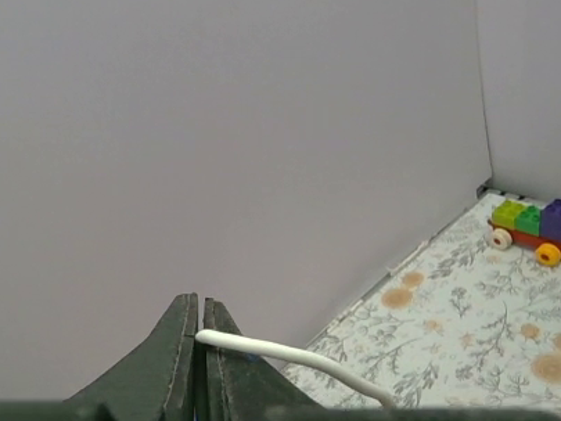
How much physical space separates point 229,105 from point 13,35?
0.221m

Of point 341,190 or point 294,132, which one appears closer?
point 294,132

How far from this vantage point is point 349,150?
2.285 feet

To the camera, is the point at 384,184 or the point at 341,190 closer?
the point at 341,190

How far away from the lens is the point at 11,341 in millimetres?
473

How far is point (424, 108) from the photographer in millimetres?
766

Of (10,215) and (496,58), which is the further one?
(496,58)

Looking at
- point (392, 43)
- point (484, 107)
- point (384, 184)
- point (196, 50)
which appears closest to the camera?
point (196, 50)

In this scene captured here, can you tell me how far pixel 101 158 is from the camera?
490 mm

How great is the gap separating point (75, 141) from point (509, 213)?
22.26 inches

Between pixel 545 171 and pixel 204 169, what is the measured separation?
0.533 meters

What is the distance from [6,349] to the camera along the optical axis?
472 mm

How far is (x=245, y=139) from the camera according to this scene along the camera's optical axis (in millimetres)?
590

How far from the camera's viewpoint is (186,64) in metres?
0.523

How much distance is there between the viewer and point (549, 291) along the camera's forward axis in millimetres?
695

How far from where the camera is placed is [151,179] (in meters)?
0.529

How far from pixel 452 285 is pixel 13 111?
57.4cm

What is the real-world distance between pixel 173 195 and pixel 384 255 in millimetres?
363

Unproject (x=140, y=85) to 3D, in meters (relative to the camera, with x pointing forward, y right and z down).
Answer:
(0.498, -0.130, -0.116)

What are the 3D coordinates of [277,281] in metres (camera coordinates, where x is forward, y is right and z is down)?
(0.675, -0.004, 0.089)

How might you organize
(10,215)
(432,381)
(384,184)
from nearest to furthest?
(10,215) → (432,381) → (384,184)

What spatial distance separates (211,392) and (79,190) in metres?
0.442

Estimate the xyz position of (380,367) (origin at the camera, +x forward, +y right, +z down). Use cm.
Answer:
(66.3, 11.9, 18.9)
